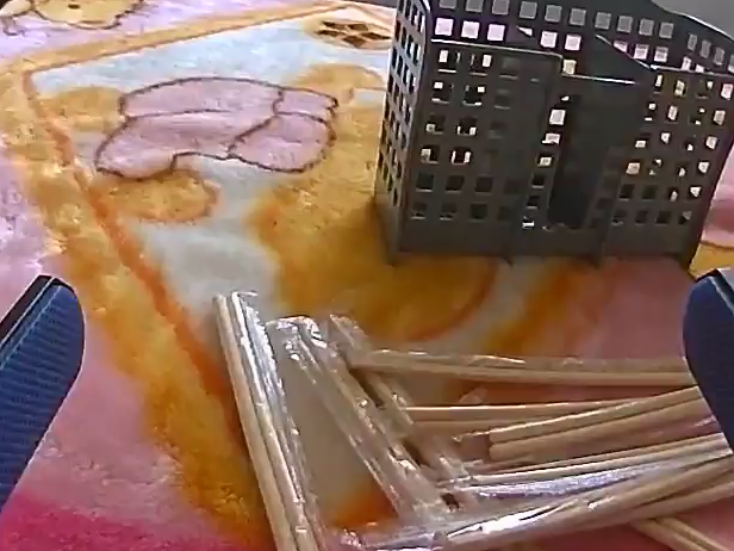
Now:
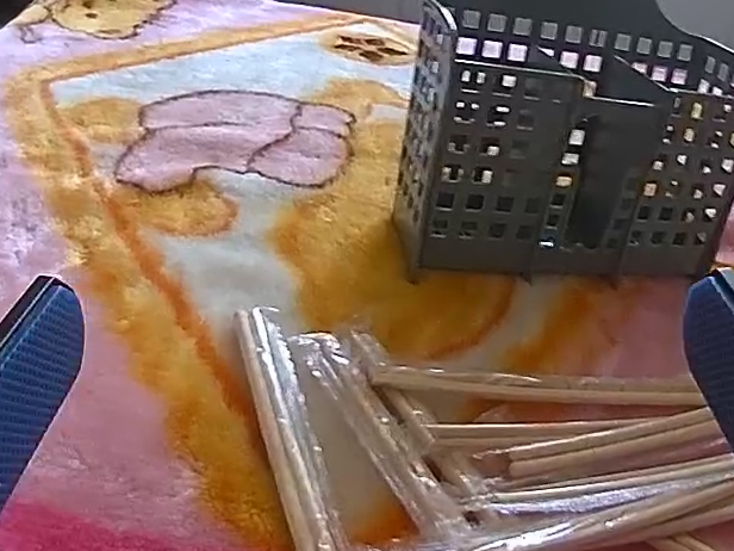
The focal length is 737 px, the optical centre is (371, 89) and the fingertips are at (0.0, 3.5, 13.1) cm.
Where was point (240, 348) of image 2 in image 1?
[218, 334]
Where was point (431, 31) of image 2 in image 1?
[408, 12]
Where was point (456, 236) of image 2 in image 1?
[437, 218]
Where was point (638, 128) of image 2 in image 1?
[619, 106]
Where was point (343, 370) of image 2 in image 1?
[322, 354]
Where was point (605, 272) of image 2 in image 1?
[588, 252]
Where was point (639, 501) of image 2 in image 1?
[622, 483]
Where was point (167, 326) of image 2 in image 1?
[145, 313]
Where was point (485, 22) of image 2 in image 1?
[463, 2]
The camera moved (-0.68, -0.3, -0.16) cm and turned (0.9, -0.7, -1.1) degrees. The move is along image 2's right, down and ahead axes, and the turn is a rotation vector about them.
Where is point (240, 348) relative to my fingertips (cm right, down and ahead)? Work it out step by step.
In image 1: (218, 334)
Lens distortion: too large to triangulate
Estimated depth: about 26.9 cm
Right of the camera: about -5.1 cm
Down from the camera: about 10.0 cm
Offset = (right, down, depth) - fingertips = (-5.1, 10.0, 26.9) - (0.0, 3.5, 13.1) = (-5.1, 6.5, 13.8) cm
Would the fingertips close on that exact spot? no
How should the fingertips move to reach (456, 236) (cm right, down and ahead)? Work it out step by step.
In image 1: (437, 218)
Lens distortion: too large to triangulate
Estimated depth: about 33.7 cm
Right of the camera: about 4.0 cm
Down from the camera: about 6.9 cm
Offset = (right, down, depth) - fingertips = (4.0, 6.9, 33.7) - (0.0, 3.5, 13.1) = (4.0, 3.4, 20.6) cm
Would the fingertips close on that exact spot? no
